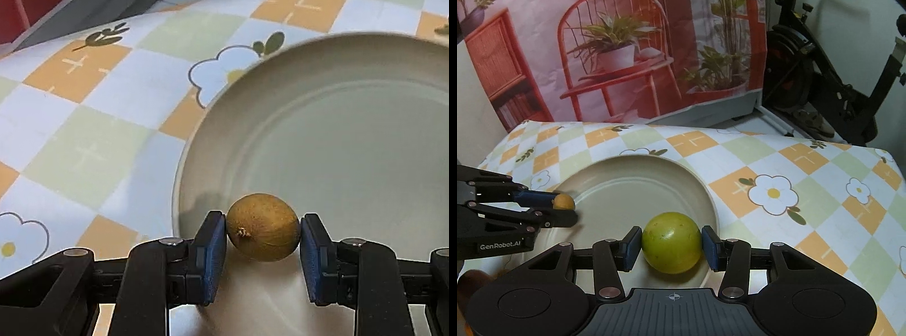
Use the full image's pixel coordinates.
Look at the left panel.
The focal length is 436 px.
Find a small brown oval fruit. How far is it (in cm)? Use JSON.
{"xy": [263, 233], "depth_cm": 14.5}
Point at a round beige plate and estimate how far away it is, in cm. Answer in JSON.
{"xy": [345, 89], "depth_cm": 22.9}
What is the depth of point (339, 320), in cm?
15.7
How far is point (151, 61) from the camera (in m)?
0.263
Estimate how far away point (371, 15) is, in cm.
29.2
